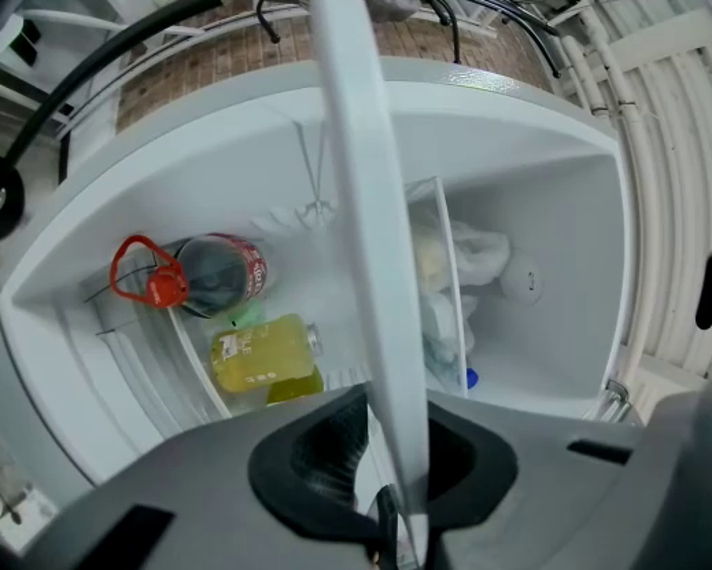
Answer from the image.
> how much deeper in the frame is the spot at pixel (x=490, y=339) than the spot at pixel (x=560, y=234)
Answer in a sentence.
The spot at pixel (x=490, y=339) sits 0.233 meters further back.
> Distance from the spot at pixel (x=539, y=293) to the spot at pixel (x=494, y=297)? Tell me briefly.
Close to 0.128 meters.
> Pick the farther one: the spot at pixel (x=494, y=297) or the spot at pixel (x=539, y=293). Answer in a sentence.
The farther one is the spot at pixel (x=494, y=297).
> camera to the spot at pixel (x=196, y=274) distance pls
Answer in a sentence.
I'd say 0.222 meters.
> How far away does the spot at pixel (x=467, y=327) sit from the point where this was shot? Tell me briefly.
Looks like 0.360 meters.
